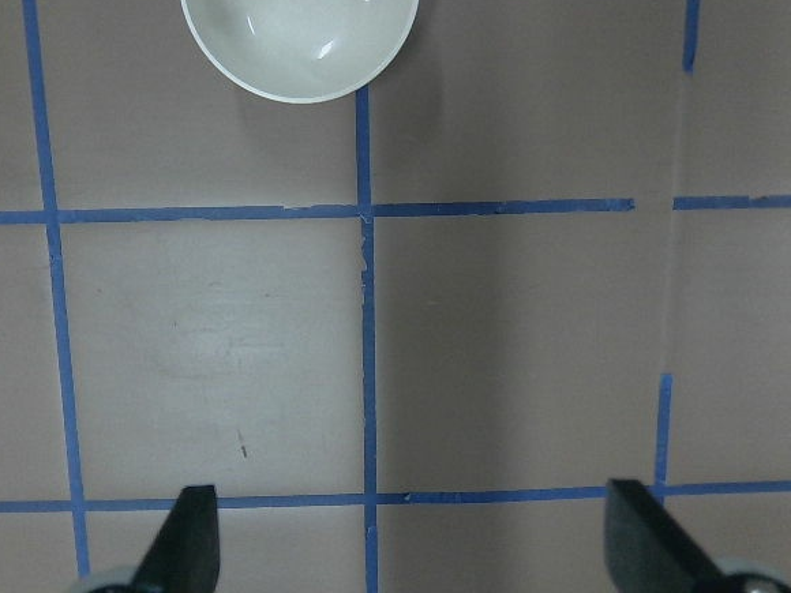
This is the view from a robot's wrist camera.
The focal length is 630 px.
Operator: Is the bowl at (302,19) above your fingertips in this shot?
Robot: Yes.
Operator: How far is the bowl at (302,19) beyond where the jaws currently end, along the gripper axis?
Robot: About 12.8 inches, forward only.
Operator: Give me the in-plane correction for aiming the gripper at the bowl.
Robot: That's 2.2 inches to the left and 8.0 inches up.
